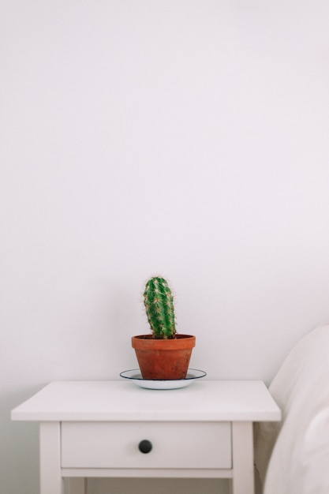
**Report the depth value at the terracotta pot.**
Looks like 1.67 metres.

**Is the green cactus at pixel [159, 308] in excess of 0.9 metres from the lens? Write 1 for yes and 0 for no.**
1

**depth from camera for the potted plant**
That's 1.69 metres.

